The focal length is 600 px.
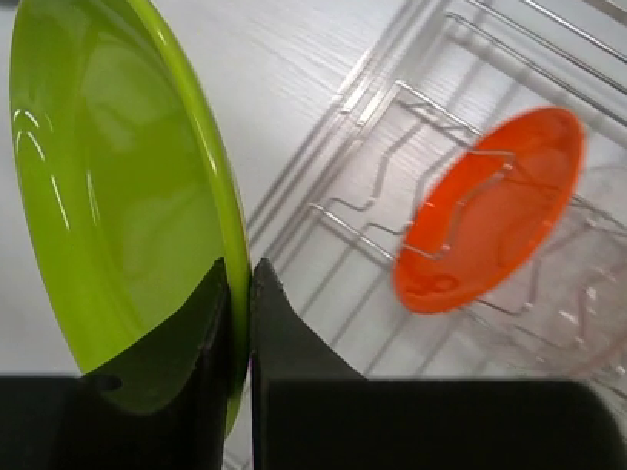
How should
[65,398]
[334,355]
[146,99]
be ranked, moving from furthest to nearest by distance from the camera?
[146,99]
[334,355]
[65,398]

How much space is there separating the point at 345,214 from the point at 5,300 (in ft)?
0.940

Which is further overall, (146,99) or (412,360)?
(412,360)

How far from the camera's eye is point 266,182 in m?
0.465

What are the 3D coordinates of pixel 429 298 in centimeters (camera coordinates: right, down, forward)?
(6.6, 3.6, 35.5)

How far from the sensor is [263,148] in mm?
466

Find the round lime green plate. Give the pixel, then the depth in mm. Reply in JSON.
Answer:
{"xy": [94, 180], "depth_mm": 212}

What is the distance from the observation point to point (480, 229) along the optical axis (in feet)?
1.195

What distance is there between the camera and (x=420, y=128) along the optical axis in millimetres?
457

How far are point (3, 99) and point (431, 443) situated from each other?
54.0 centimetres

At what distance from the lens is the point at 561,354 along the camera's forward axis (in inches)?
14.14

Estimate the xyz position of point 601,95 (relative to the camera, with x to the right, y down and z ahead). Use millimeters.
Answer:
(208, -101, 444)

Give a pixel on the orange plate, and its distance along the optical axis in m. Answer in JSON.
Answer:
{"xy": [489, 208], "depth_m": 0.368}

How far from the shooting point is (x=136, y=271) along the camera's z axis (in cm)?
20.4

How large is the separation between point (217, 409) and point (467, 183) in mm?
385

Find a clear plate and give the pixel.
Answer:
(621,260)

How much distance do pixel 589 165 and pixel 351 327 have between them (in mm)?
211

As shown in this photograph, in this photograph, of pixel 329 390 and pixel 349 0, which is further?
pixel 349 0

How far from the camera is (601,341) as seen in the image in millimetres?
323

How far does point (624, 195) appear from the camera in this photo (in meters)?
0.387
